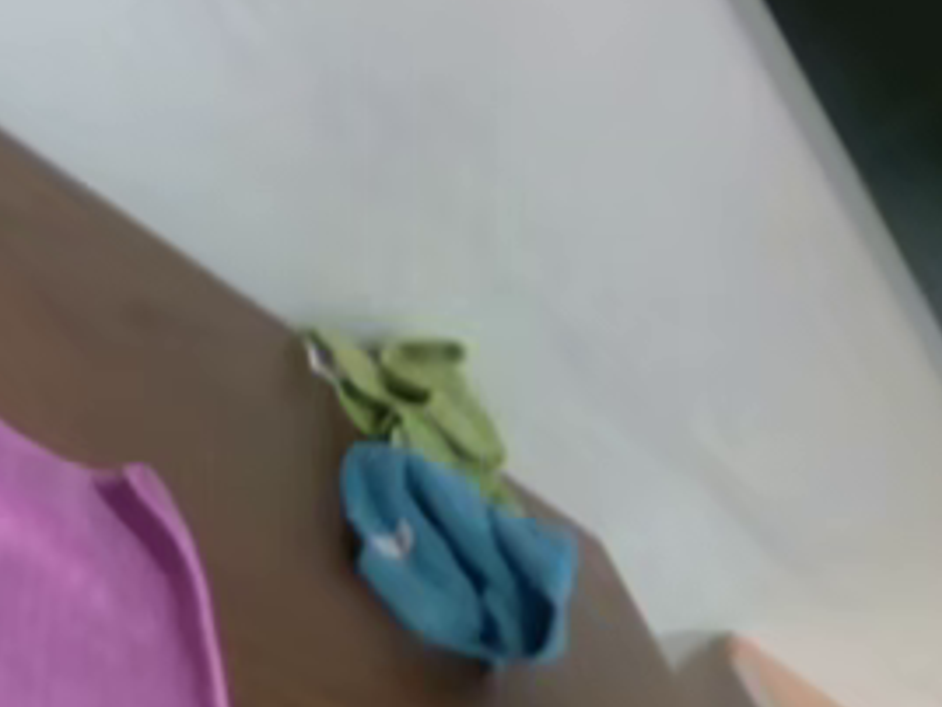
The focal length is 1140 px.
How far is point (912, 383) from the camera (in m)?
1.072
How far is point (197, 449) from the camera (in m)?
0.585
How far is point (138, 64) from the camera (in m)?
0.652
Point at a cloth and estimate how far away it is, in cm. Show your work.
Pixel: (471, 568)
Endpoints: (344, 508), (563, 617)
Size in pixels = √((563 - 344)² + (617 - 508)²) = 245 px
Actual size ≈ 15.7 cm
Distance = focal length × actual size / size in pixels = 1140 × 15.7 / 245 = 73.1 cm
